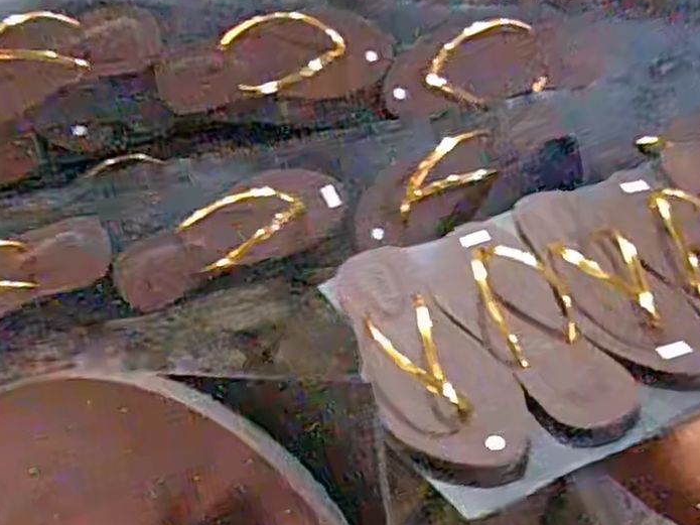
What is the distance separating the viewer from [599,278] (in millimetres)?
590

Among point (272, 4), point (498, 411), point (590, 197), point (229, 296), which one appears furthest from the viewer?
point (272, 4)

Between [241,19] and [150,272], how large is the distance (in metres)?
0.302

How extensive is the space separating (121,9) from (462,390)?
62.0 centimetres

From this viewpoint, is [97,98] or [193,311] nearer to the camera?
[193,311]

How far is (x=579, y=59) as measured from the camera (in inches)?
33.23

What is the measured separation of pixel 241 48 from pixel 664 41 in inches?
18.62

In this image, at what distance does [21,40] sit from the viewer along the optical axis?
92.2cm

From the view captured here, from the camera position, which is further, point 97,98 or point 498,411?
point 97,98

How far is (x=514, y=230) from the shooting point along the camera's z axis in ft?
2.261

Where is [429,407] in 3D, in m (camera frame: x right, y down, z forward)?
(0.059, 0.105, 0.542)

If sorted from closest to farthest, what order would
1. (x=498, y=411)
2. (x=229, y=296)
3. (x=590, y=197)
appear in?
(x=498, y=411)
(x=590, y=197)
(x=229, y=296)

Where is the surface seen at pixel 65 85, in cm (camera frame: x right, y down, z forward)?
(-30.7, -19.3, 89.3)

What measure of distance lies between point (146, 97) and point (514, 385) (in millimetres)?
549

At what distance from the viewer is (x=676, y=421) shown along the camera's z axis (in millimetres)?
524

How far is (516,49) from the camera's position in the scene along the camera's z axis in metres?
0.844

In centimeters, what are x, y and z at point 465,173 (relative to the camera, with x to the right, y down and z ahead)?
(12.6, -9.4, 81.3)

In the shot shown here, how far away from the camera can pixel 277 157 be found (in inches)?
32.88

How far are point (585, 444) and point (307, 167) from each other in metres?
0.436

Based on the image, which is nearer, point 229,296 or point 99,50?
point 229,296

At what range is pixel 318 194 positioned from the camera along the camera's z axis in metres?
0.806

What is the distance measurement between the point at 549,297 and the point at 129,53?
0.562 metres

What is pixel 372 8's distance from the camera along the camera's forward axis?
0.873 metres
